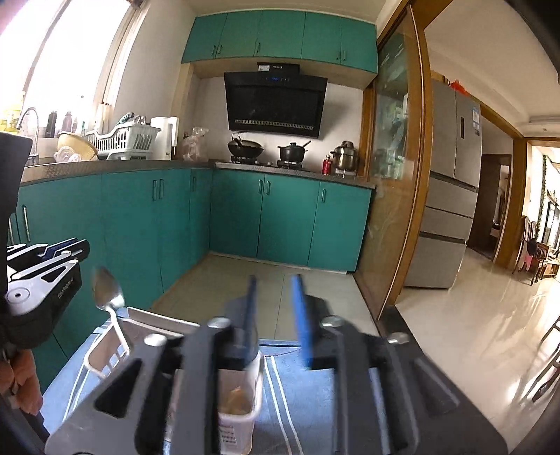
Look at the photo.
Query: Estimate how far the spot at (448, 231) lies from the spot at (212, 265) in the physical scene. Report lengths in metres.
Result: 1.98
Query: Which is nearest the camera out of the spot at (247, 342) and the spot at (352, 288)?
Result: spot at (247, 342)
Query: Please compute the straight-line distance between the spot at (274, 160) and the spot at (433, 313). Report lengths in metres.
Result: 1.94
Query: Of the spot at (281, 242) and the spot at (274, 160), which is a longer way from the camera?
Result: spot at (274, 160)
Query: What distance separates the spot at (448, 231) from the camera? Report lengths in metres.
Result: 1.40
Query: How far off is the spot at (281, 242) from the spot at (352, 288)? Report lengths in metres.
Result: 0.68
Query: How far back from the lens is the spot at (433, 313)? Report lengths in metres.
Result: 1.21
